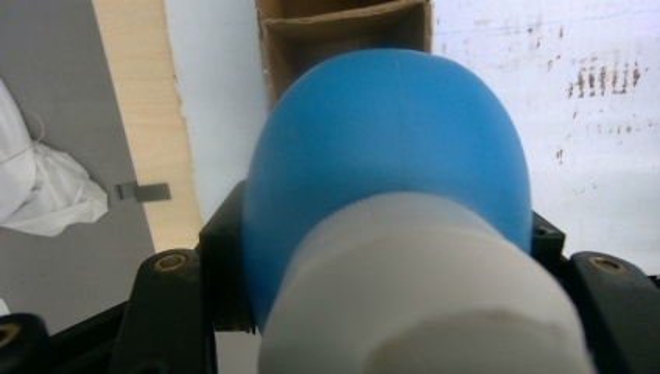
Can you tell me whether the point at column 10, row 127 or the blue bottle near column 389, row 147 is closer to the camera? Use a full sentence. When the point at column 10, row 127 and the blue bottle near column 389, row 147 are compared by distance to the camera, the closer is the blue bottle near column 389, row 147.
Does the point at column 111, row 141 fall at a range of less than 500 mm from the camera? No
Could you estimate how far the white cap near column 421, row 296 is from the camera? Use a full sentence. Seen from the camera, the white cap near column 421, row 296 lies at a depth of 53 mm.
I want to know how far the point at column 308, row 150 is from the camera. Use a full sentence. From the viewpoint of this photo, the point at column 308, row 150 is 82 mm away.
